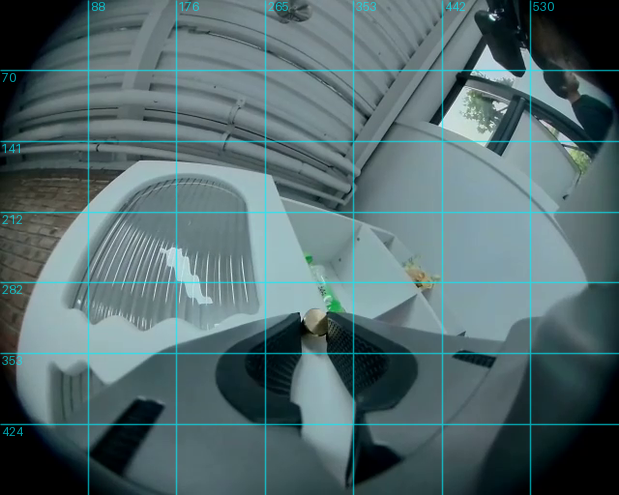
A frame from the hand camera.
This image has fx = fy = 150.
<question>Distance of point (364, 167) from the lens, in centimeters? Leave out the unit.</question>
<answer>129.1</answer>
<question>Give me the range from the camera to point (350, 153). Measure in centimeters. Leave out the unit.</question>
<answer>128.9</answer>
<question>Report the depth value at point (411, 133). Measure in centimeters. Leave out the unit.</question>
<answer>89.1</answer>
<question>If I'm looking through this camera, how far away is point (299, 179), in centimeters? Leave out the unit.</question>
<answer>104.2</answer>
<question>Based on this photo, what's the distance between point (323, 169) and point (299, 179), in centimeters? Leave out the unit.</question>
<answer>44.3</answer>
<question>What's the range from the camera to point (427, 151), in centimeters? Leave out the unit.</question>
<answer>80.8</answer>
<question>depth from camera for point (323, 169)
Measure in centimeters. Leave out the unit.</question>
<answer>134.3</answer>
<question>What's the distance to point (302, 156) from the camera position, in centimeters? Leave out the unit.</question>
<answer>117.9</answer>
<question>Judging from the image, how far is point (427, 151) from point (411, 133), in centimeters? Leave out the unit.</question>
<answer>23.7</answer>
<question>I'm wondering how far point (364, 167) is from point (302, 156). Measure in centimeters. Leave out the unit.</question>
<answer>60.9</answer>
